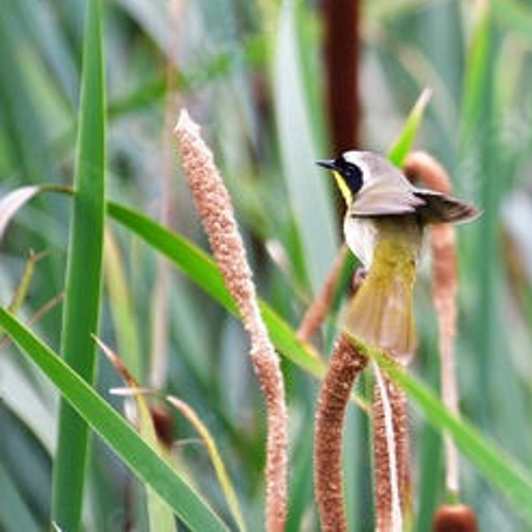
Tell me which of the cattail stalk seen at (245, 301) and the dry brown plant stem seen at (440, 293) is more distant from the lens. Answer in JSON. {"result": "dry brown plant stem"}
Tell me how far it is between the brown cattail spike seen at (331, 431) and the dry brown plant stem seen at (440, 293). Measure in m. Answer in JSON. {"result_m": 0.24}
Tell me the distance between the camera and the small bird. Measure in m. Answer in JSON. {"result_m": 1.26}
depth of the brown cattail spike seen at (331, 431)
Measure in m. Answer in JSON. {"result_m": 1.21}
